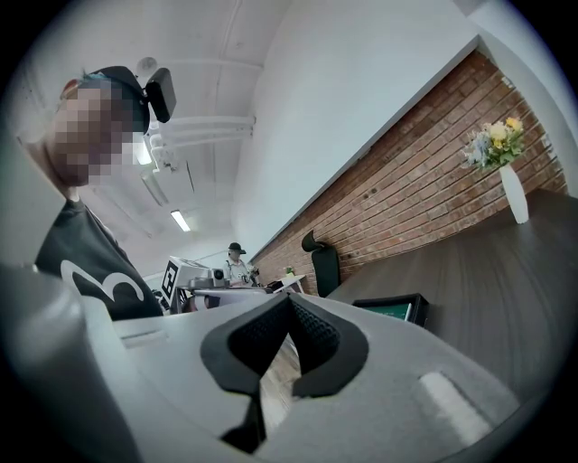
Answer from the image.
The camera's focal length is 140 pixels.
Prompt: Which is nearest the camera out of the container at x=396, y=308 and the spot at pixel x=189, y=187? Not visible? Then just say 'n/a'.
Response: the container at x=396, y=308

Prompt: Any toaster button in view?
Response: no

Prompt: Give the depth of the spot at pixel x=349, y=149 relative to the camera.
Response: 0.7 m

